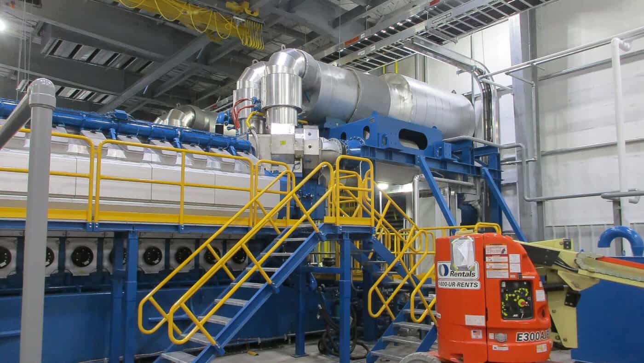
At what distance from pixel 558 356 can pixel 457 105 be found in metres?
6.28

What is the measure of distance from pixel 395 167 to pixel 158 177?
17.2 ft

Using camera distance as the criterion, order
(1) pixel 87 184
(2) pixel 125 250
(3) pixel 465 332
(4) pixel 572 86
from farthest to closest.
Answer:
(4) pixel 572 86
(2) pixel 125 250
(1) pixel 87 184
(3) pixel 465 332

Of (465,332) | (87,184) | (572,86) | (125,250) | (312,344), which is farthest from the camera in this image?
(572,86)

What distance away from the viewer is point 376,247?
8508 mm

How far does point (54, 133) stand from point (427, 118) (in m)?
8.08

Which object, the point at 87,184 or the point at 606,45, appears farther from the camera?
the point at 606,45

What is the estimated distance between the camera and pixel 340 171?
8156mm

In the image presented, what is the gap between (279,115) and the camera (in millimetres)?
9602

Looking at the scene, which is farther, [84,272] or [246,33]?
[246,33]

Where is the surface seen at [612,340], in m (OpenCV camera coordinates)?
(3.93, 2.15, 6.88)

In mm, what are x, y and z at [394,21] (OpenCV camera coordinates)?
(1575, -3453, 11008)

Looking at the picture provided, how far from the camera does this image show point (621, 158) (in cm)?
953

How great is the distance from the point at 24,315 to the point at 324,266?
929 cm

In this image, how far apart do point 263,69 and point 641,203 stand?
822cm

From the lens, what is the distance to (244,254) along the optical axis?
9.38 meters

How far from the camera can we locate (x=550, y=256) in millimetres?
5402

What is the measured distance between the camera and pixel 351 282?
916 centimetres

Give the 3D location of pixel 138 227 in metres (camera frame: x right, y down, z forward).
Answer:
(-2.51, 0.63, 6.98)

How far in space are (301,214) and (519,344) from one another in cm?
521

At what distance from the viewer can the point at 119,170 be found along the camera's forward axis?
7.18 m

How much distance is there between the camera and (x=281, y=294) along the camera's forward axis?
939 cm

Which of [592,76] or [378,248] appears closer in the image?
[378,248]
